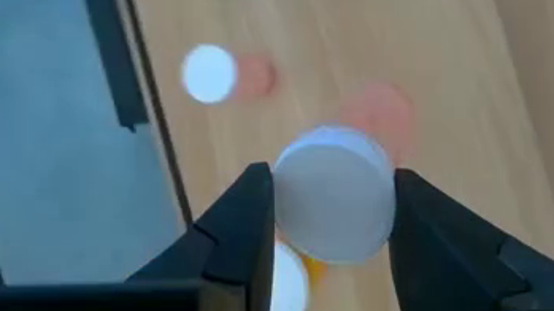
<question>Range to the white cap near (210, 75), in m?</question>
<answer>0.24 m</answer>
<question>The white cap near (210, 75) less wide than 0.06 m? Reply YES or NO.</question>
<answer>YES</answer>
